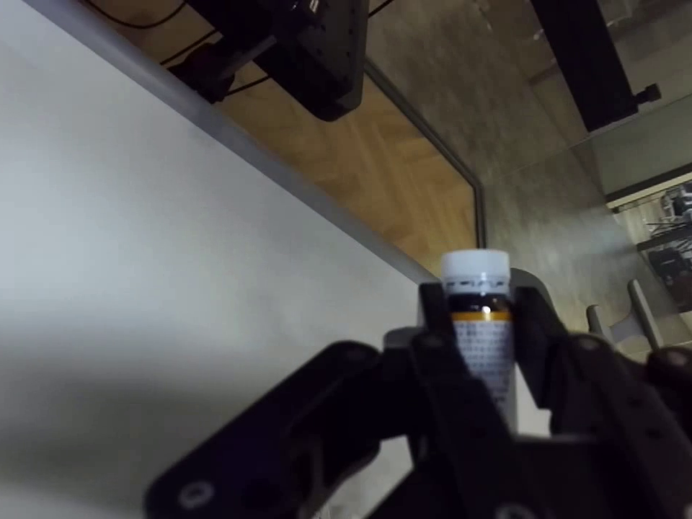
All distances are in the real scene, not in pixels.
dist the spot at (439, 234) to the spot at (465, 135)	3.1ft
dist the spot at (290, 302) to the spot at (361, 308)	0.2ft
dist the spot at (445, 195) to the spot at (124, 204)	8.1ft
the spot at (439, 234) depth value	8.0ft
depth separation the spot at (124, 204) to the spot at (499, 117)	11.4ft
depth of the spot at (445, 195)	8.6ft
more distant of the spot at (465, 135) / the spot at (361, 308)	the spot at (465, 135)
the spot at (290, 302) depth value	1.1ft
